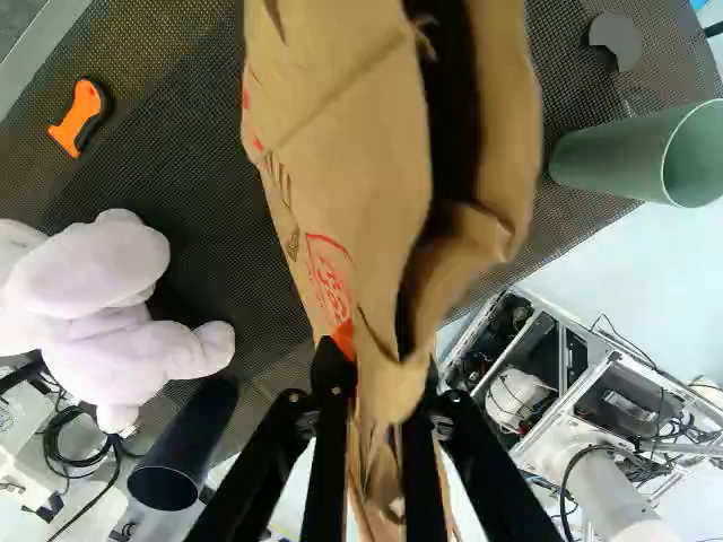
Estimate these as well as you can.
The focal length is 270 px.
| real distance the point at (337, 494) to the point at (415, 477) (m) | 0.026 |
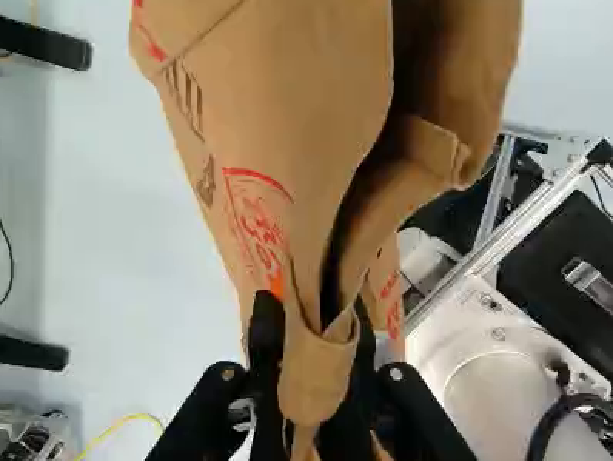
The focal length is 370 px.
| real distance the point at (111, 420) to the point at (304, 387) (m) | 1.426 |
